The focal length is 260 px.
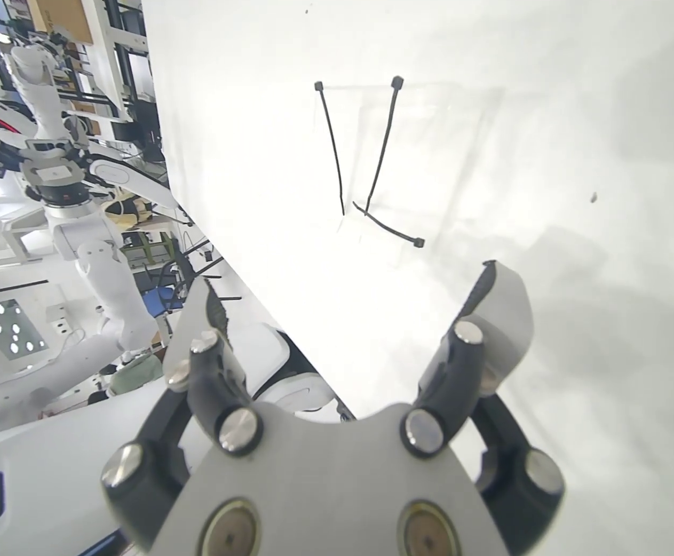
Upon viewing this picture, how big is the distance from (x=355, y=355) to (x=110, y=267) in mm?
584

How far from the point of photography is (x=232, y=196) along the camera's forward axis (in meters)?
0.385

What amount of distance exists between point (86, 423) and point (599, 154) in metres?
0.708

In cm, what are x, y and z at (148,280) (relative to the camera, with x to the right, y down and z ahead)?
(-213.2, 2.2, 273.2)

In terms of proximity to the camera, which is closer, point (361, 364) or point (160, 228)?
point (361, 364)

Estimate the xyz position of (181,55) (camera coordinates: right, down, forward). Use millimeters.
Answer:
(-254, -365, 375)

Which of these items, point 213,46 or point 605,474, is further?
point 213,46

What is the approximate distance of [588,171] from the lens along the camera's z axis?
0.105 metres

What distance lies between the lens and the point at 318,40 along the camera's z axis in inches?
7.29

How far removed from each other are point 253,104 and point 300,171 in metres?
0.114

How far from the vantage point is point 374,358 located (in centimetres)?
24.5

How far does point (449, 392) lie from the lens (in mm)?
65

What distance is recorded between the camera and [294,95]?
22.3 cm

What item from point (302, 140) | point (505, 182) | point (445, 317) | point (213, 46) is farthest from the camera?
point (213, 46)

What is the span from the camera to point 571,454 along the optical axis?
0.143 meters

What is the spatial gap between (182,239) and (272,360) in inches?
144.95

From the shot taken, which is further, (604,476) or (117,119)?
(117,119)

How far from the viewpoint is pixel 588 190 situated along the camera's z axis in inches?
4.21

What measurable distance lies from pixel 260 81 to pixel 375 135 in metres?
0.175

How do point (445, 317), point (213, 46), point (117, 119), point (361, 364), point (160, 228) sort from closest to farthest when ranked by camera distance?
point (445, 317) → point (361, 364) → point (213, 46) → point (117, 119) → point (160, 228)

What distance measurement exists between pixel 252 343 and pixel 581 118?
2.161 feet

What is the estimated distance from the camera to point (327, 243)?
9.80 inches

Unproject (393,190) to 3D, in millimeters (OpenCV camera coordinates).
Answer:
(44, -67, 179)
